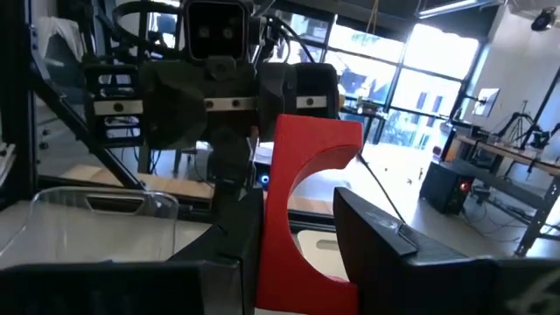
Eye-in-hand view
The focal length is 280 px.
farther target (the spot at pixel column 537, row 132, the spot at pixel column 24, row 143): The spot at pixel column 537, row 132
nearer of the spot at pixel column 387, row 39 and the spot at pixel column 500, row 210: The spot at pixel column 500, row 210
farther object (the spot at pixel column 341, row 222 | the spot at pixel column 439, row 164): The spot at pixel column 439, row 164
lens-to-spot at pixel column 487, row 141 distance: 3.17 m
est. distance the spot at pixel column 24, row 143 to the spot at pixel column 487, row 141: 3.88 m
3D distance between the spot at pixel column 537, row 132 and the spot at pixel column 500, row 210: 0.92 m
